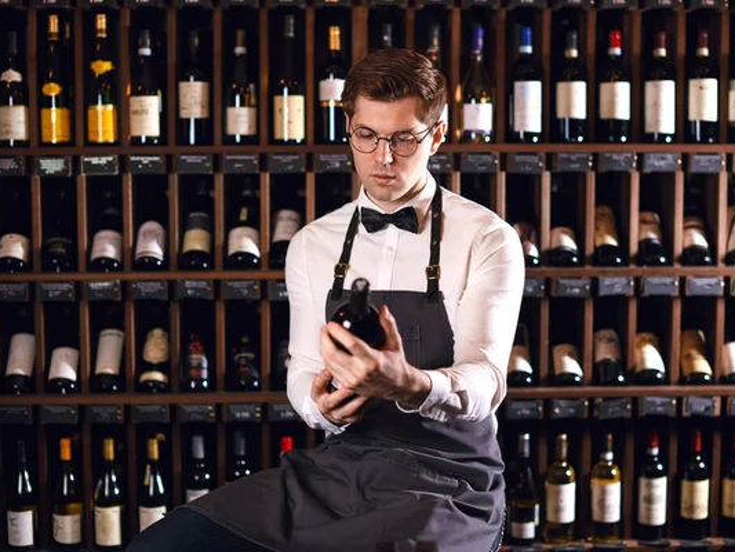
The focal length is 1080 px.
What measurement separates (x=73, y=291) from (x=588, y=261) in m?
1.43

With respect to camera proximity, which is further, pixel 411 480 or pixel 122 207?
pixel 122 207

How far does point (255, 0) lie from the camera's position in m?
2.92

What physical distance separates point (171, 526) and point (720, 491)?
2059 millimetres

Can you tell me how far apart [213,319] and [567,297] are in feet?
3.47

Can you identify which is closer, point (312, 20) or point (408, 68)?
point (408, 68)

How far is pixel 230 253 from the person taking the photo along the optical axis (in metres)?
3.01

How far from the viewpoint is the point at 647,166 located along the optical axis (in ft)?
9.76

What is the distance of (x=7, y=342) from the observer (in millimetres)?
3169

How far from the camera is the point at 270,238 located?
10.1 feet

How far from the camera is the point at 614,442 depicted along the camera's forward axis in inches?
128

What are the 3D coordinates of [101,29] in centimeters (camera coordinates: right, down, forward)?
(-73, -67, 297)

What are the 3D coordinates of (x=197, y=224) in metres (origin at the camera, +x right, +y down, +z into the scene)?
(-0.48, -0.15, 3.06)

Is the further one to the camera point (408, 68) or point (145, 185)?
point (145, 185)

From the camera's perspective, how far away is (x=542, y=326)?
9.93 ft

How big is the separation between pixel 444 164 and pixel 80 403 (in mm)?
1196

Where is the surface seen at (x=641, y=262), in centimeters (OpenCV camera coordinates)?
(78, -4, 306)

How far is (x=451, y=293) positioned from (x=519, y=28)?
4.94 ft

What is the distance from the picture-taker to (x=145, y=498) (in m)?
3.12

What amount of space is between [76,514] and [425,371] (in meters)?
1.96

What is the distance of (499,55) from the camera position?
3.01m
